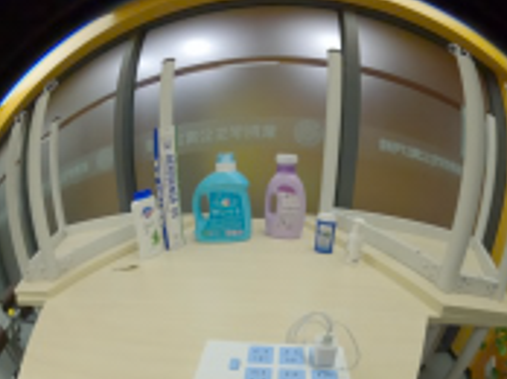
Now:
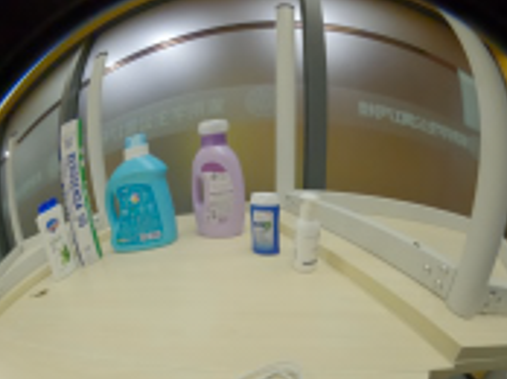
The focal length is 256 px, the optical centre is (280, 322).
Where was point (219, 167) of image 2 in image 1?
[291, 189]
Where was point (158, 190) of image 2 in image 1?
[244, 199]
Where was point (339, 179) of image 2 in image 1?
[361, 200]
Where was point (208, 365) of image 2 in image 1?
[317, 307]
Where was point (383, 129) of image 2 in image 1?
[396, 162]
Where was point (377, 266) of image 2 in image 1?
[395, 264]
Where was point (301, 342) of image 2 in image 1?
[361, 299]
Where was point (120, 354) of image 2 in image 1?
[255, 302]
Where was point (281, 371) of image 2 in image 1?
[355, 310]
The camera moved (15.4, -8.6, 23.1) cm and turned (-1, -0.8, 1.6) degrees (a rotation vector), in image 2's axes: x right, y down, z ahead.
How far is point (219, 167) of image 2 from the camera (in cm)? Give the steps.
In image 1: (291, 189)
Lens distortion: too large to triangulate
Depth by eye: about 44.1 cm
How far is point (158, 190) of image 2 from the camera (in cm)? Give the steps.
In image 1: (244, 199)
Lens distortion: too large to triangulate
Depth by eye: about 44.9 cm
